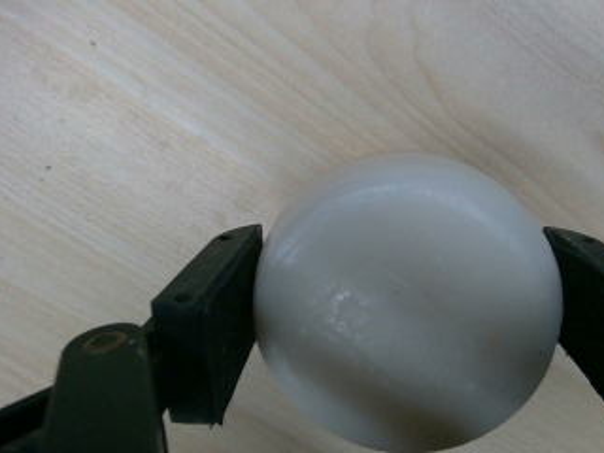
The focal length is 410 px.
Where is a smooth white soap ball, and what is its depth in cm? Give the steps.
Pixel: (408, 306)
Opposite edges: (255, 302), (561, 302)
Apparent size = 561 - 255 = 306 px
Real size ≈ 5.8 cm
Distance = focal length · real size / apparent size = 410 · 5.8 / 306 = 7.8 cm
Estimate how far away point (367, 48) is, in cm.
12.7
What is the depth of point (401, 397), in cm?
7.5
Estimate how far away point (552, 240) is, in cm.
9.1
